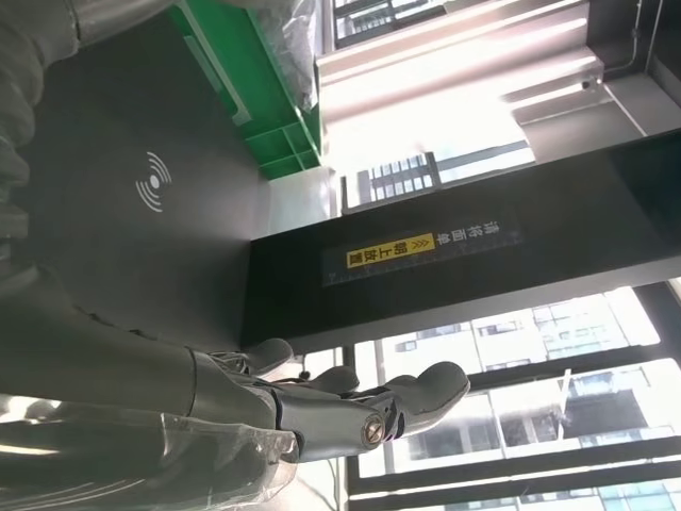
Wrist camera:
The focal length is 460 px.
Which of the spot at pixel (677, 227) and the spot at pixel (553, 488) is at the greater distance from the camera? spot at pixel (553, 488)
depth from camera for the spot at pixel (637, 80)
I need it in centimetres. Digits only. 354
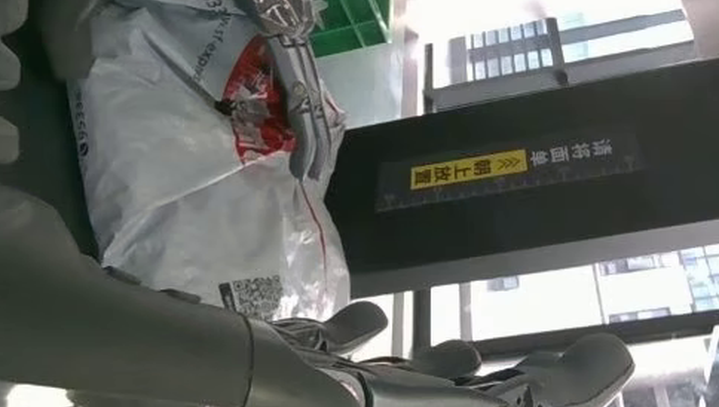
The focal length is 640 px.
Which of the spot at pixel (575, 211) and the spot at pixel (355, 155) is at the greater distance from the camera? spot at pixel (355, 155)
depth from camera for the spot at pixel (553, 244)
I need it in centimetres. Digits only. 43
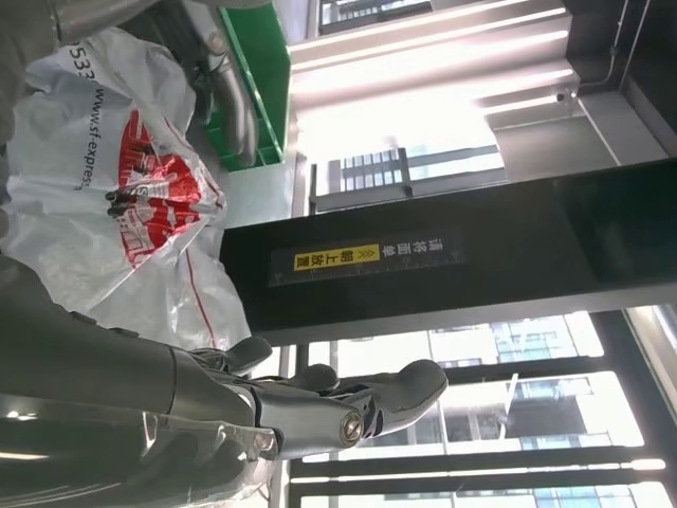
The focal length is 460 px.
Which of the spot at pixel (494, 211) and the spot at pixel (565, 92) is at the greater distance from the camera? spot at pixel (565, 92)
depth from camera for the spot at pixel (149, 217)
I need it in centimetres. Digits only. 31
